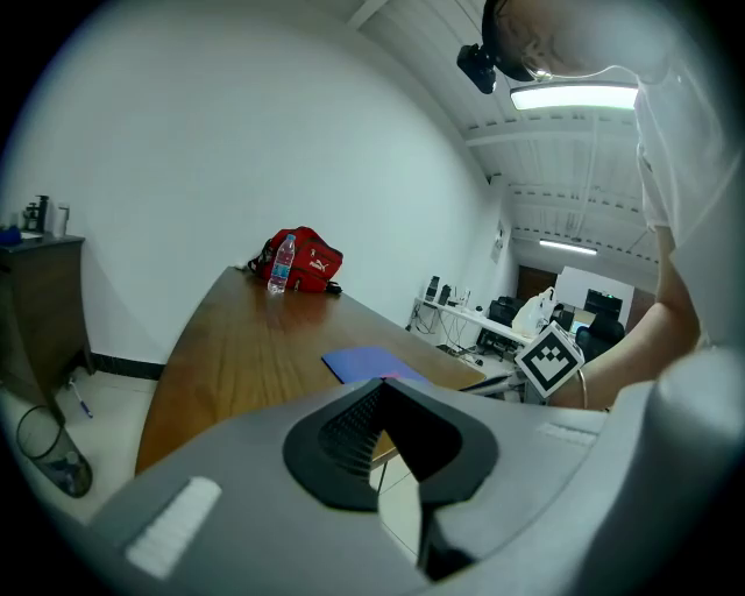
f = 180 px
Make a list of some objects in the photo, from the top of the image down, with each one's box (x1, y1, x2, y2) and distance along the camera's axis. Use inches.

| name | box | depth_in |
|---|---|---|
| red bag | [248, 227, 343, 292] | 30.5 |
| clear plastic water bottle | [268, 234, 295, 293] | 22.9 |
| dark wooden cabinet | [517, 265, 558, 301] | 164.7 |
| white plastic bag | [512, 288, 556, 338] | 42.5 |
| white desk | [416, 297, 534, 346] | 53.0 |
| black office chair | [477, 297, 522, 361] | 108.3 |
| blue folder | [322, 347, 427, 383] | 12.0 |

